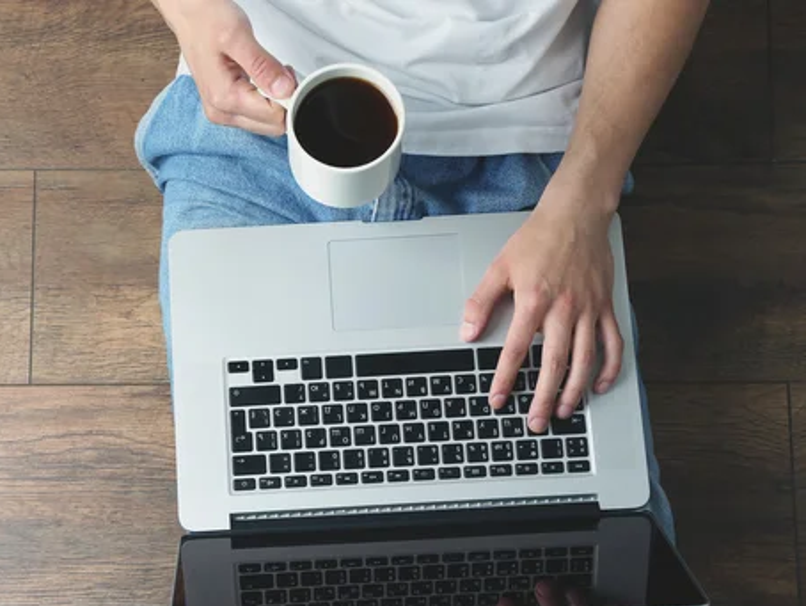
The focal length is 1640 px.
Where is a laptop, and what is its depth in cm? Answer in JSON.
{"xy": [393, 441], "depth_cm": 122.7}
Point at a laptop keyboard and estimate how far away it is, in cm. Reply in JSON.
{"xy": [391, 423], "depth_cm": 122.8}
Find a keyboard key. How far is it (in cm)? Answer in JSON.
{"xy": [416, 363], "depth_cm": 123.1}
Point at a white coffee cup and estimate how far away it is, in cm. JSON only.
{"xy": [343, 176], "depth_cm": 108.1}
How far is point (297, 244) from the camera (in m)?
1.256
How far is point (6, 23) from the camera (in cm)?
156.3
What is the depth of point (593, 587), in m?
1.181
